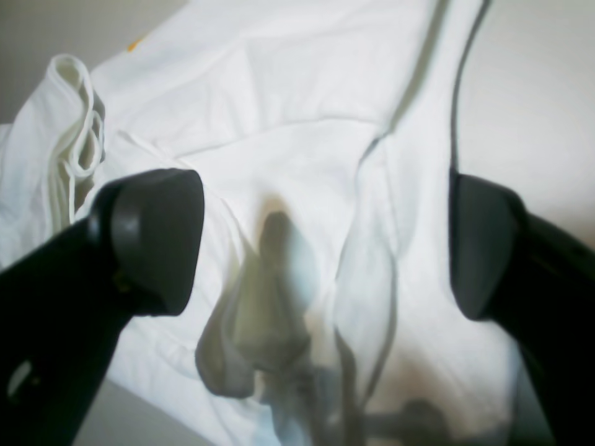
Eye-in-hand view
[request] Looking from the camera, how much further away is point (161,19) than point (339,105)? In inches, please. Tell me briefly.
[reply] Point (161,19) sits deeper in the scene than point (339,105), by 2.8 in.
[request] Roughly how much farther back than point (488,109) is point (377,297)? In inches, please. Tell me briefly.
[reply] Taking point (488,109) as the reference, point (377,297) is farther away by 0.9 in.
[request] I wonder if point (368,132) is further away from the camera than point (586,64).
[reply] Yes.
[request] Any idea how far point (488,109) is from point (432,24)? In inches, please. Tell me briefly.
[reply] The estimated distance from point (432,24) to point (488,109) is 1.3 in.
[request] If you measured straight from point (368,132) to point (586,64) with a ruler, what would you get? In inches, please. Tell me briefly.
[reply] The vector from point (368,132) to point (586,64) has a length of 2.4 in.
